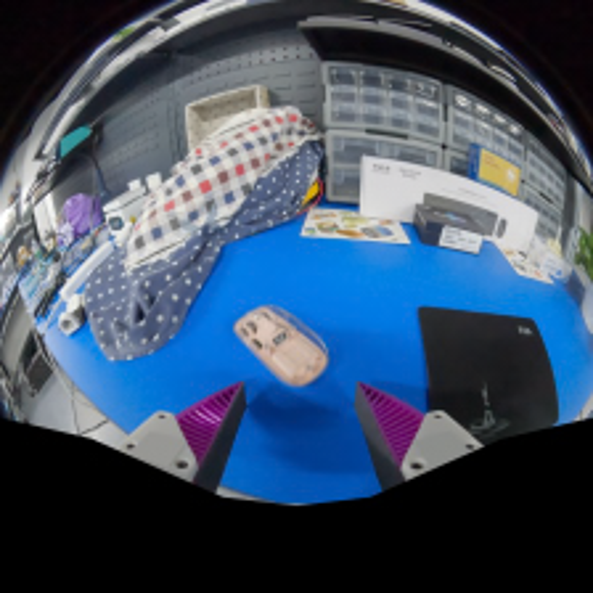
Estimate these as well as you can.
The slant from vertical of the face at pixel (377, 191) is 1 deg.
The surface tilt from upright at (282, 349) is 80 deg.
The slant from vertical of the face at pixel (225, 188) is 6 deg.
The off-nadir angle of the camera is 49 deg.
